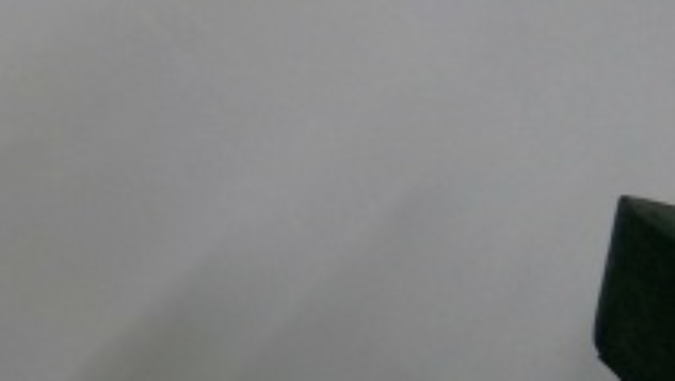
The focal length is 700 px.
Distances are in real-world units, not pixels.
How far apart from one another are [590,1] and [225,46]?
0.276ft

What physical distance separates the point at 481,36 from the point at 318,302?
0.073 metres

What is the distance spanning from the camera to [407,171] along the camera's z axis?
15.0cm

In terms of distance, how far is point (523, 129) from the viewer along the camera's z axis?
0.509 feet

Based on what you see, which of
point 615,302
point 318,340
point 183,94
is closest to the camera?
point 615,302

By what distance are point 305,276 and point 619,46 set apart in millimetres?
87

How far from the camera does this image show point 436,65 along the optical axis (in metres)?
0.161

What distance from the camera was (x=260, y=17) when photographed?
16.6 cm

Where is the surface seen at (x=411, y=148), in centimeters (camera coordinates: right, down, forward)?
(1.5, -0.9, 15.2)

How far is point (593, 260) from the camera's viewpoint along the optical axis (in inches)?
5.64

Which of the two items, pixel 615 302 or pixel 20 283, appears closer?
pixel 615 302

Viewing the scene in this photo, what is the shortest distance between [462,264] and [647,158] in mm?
45

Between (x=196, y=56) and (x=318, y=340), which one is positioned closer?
(x=318, y=340)

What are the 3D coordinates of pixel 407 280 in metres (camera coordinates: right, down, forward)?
(0.013, 0.017, 0.140)

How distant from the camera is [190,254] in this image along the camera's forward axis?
140 mm

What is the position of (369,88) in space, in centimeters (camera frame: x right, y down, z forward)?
(0.6, -2.3, 15.8)

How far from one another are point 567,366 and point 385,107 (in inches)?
2.47

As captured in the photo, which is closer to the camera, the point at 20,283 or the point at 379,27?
the point at 20,283

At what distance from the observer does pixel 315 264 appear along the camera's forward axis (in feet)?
0.460

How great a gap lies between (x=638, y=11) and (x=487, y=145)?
0.050 m

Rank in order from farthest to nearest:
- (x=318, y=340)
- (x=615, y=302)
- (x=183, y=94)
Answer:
(x=183, y=94)
(x=318, y=340)
(x=615, y=302)

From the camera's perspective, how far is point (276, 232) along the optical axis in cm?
14.3

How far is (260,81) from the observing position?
0.158m
